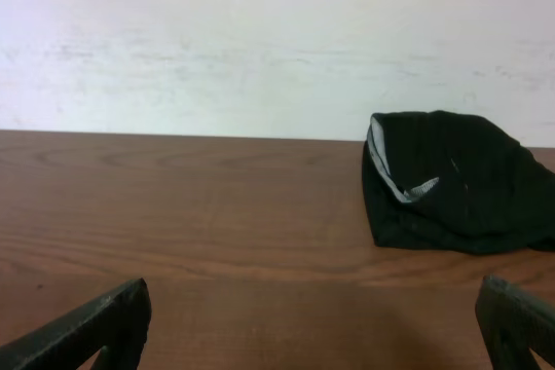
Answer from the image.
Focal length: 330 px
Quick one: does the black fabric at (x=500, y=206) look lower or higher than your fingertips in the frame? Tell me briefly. In the frame, the black fabric at (x=500, y=206) appears higher than the fingertips.
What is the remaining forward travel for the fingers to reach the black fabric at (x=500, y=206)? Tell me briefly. About 27.7 centimeters.
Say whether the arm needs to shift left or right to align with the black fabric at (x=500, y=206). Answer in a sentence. Pretty sure it's right.
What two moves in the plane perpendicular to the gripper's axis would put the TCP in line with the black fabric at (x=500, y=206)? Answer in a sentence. The gripper should go 22.3 centimeters right and 11.7 centimeters down.
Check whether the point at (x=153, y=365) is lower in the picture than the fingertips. Yes.
